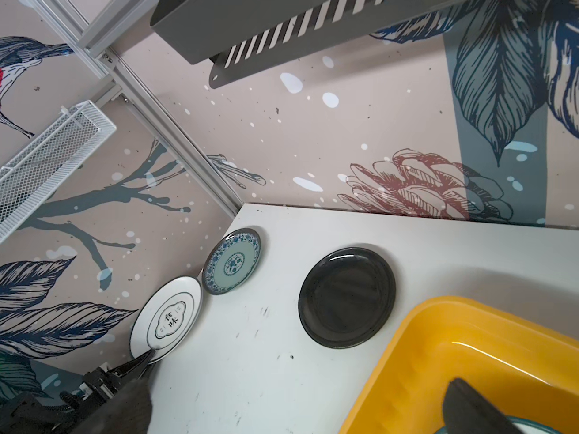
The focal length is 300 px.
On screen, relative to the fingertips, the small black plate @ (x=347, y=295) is higher.
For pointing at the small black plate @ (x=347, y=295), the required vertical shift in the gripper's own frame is down.
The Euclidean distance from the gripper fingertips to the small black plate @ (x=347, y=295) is 36.2 centimeters.
